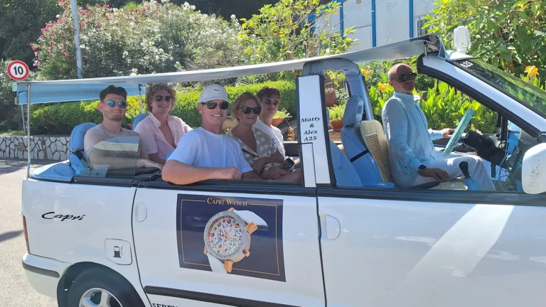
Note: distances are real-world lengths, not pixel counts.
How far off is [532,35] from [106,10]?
51.3 ft

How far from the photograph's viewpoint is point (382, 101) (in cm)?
818

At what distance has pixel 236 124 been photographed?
423 centimetres

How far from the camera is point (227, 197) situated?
270 cm

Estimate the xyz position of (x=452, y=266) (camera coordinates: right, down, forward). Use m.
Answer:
(0.80, 0.50, 2.17)

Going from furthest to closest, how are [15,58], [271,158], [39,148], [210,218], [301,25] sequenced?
[15,58]
[301,25]
[39,148]
[271,158]
[210,218]

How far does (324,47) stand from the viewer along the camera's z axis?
12.2m

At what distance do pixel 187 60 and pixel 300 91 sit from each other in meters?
15.4

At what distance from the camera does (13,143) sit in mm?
14305

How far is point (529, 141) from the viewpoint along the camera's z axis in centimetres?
301

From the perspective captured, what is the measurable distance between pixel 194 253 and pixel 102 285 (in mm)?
795

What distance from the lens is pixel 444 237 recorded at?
2.19m

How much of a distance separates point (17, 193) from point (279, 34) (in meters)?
6.56

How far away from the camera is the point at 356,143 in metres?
3.57

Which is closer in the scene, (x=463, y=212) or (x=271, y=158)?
(x=463, y=212)

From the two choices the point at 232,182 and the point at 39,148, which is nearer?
the point at 232,182

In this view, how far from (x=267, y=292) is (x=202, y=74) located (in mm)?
1433

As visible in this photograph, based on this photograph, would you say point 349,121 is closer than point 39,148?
Yes

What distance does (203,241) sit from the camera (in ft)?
8.94

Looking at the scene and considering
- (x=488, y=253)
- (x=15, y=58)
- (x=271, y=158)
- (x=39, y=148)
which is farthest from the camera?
(x=15, y=58)

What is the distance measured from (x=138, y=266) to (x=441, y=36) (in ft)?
22.1

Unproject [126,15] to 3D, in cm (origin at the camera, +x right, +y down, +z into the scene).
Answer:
(-562, -529, 1883)

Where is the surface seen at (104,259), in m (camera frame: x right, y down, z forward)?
(-1.05, 0.67, 3.07)
